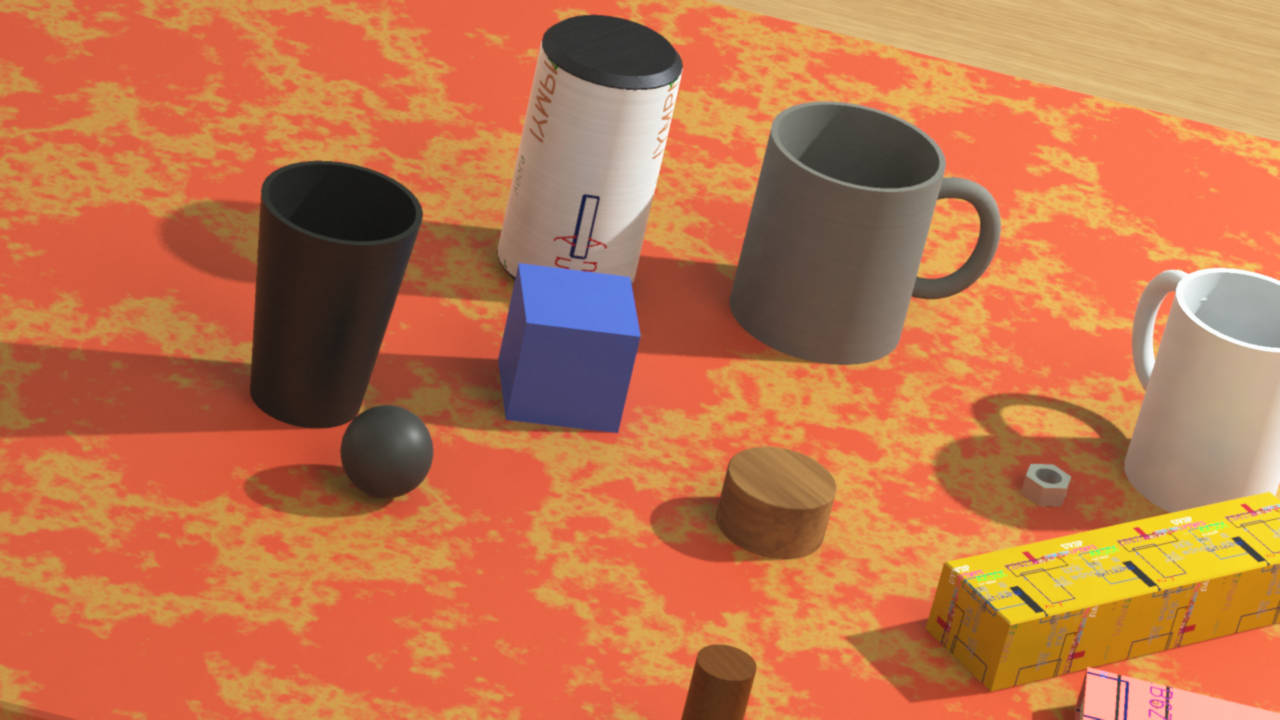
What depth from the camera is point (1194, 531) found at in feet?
6.488

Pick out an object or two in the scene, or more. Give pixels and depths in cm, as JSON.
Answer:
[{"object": "can", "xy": [590, 147], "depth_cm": 206.4}, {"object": "cylinder", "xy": [775, 502], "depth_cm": 194.7}]

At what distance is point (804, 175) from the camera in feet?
6.788

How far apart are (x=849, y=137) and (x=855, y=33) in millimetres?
1902

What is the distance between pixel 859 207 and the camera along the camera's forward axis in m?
2.067

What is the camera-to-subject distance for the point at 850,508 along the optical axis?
2007mm

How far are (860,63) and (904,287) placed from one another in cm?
30.1

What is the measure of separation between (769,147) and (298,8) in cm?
33.1

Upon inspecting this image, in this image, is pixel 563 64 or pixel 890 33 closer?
pixel 563 64

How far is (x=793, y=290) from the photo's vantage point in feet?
6.873

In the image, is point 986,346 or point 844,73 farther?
point 844,73

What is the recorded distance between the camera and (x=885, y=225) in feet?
6.808

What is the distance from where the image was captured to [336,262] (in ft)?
6.300

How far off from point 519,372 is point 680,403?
91 millimetres

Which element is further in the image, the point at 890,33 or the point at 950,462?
the point at 890,33

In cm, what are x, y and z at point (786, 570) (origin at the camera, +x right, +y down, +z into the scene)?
(6.3, 9.1, 195.3)

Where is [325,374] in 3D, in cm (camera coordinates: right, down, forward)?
(-13.6, 0.6, 195.7)

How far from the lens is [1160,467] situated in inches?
80.84
